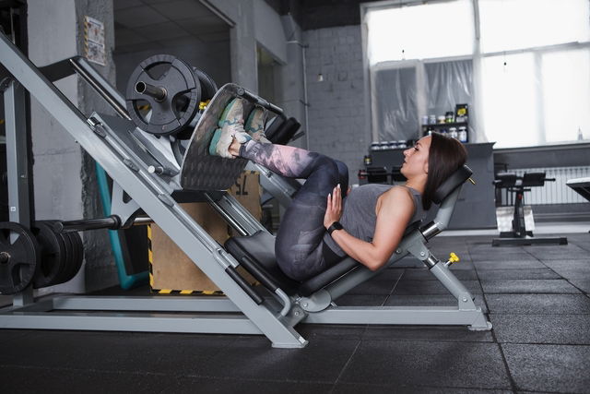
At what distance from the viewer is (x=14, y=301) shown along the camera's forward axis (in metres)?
2.54

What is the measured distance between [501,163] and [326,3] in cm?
412

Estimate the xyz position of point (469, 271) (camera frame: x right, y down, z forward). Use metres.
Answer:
(1.27, 0.54, 3.66)

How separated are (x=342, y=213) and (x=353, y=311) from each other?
43 centimetres

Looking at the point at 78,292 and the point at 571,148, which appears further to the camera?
the point at 571,148

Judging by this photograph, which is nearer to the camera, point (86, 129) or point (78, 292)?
point (86, 129)

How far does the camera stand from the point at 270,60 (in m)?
8.48

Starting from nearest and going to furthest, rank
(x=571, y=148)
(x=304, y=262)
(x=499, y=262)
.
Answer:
(x=304, y=262) < (x=499, y=262) < (x=571, y=148)

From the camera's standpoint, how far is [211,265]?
2.00 metres

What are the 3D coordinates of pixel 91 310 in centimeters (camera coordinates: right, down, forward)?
(-107, 60, 265)

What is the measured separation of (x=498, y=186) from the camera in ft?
17.8

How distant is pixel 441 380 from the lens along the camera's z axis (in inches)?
59.7

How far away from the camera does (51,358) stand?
1900mm

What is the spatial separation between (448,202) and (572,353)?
0.73 m

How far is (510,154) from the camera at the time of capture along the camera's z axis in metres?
8.45

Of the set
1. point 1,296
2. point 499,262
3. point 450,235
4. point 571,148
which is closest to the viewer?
point 1,296

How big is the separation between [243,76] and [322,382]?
212 inches

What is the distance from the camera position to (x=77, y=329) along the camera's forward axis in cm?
228

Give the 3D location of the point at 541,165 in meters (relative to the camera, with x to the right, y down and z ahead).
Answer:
(4.08, -0.52, 8.34)

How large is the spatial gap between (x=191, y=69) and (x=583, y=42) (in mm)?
8148

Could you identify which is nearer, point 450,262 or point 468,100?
point 450,262

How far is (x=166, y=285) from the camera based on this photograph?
314 centimetres

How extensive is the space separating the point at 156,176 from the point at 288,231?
0.65m
